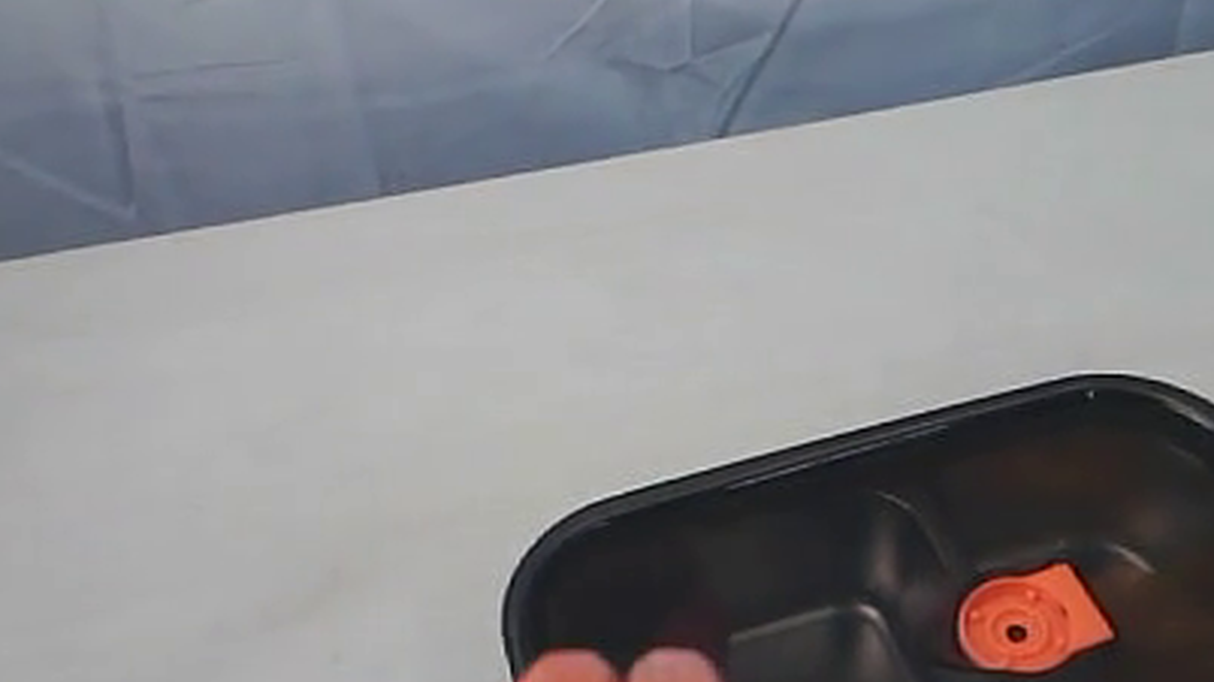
Q: wondering how long the orange valve at (1022, 623) is
(Unit: m) Just the number.
A: 0.037
Q: How wide should I open the fingers to get around the orange valve at (1022, 623)? (Unit: m) Just the number.
A: 0.026
Q: What's the depth to the orange valve at (1022, 623)? (Unit: m) Just the number.
A: 0.402
